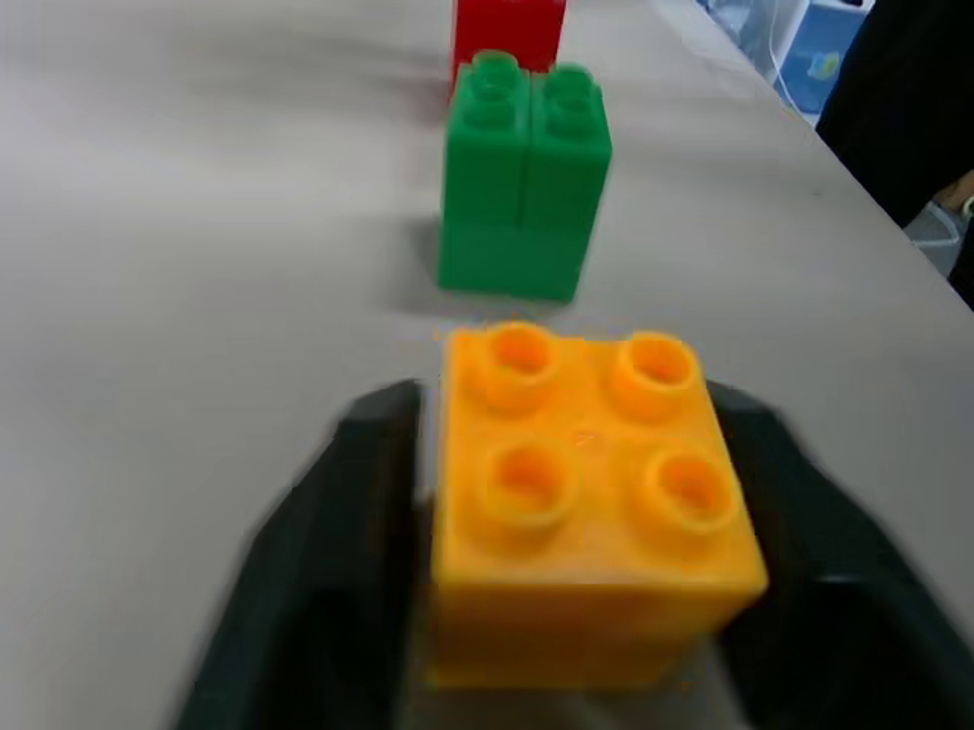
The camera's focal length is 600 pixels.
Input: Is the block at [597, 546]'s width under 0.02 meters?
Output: no
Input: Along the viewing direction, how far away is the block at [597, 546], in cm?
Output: about 6.3 centimeters
